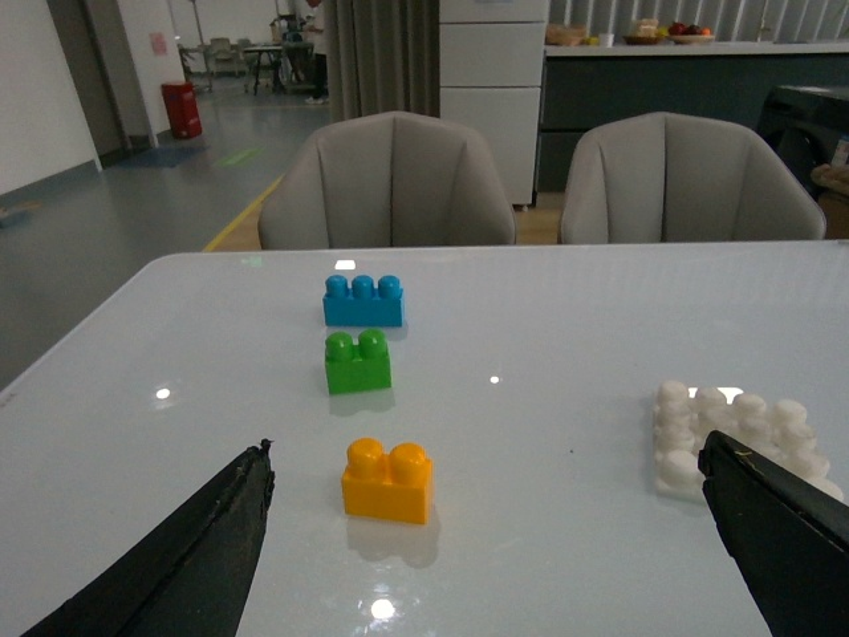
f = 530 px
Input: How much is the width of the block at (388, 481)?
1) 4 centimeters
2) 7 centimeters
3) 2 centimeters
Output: 2)
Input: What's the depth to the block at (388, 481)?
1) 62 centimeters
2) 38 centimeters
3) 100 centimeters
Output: 2)
